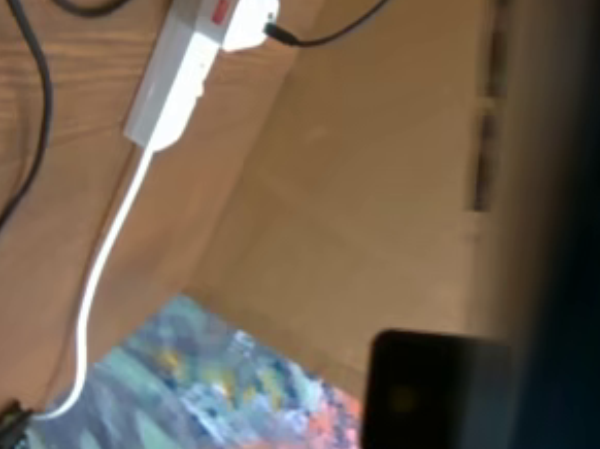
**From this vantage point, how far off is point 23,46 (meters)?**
0.37 m

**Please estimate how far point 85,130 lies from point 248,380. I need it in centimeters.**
67 cm

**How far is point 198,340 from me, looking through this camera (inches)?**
42 in

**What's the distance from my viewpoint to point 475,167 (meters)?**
0.87 m

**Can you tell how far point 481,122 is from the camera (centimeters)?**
85 cm

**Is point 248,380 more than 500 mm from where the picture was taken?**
yep

